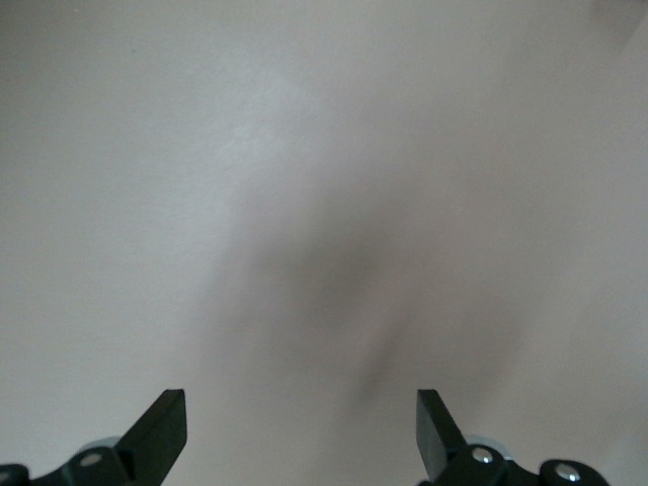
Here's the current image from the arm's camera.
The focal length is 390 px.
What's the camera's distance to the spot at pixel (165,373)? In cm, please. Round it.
32
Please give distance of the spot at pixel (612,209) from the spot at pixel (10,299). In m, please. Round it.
0.51
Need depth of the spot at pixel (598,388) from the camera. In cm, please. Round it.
39
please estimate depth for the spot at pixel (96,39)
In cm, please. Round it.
28
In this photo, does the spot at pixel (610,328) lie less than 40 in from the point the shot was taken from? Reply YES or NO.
YES.
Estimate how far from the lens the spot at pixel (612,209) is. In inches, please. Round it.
14
